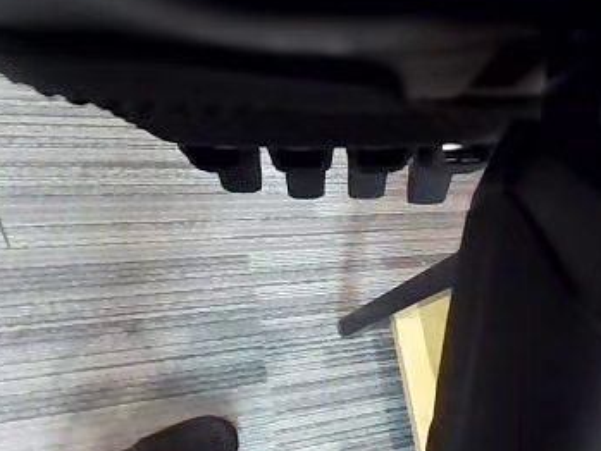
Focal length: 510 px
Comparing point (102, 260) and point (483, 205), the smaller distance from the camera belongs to point (483, 205).
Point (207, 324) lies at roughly 20.9 in from the camera.
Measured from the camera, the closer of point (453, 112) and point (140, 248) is point (453, 112).
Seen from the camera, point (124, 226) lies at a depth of 21.1 in.
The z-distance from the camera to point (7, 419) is 18.8 in.
